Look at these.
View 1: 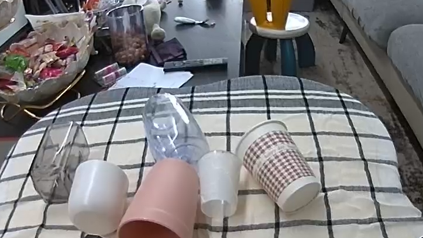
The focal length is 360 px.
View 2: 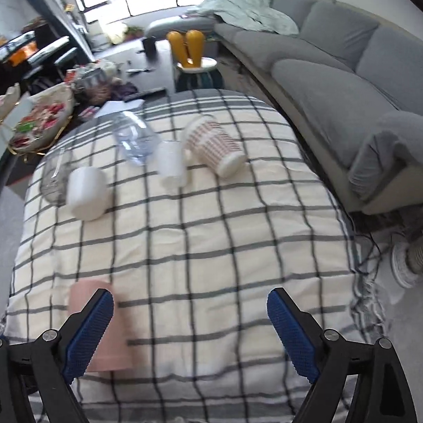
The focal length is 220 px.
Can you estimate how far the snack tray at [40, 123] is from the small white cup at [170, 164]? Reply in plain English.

Roughly 618 mm.

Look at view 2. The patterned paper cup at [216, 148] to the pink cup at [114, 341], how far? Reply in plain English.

Estimated: 279 mm.

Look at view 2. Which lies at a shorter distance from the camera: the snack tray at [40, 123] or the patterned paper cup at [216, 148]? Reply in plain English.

That would be the patterned paper cup.

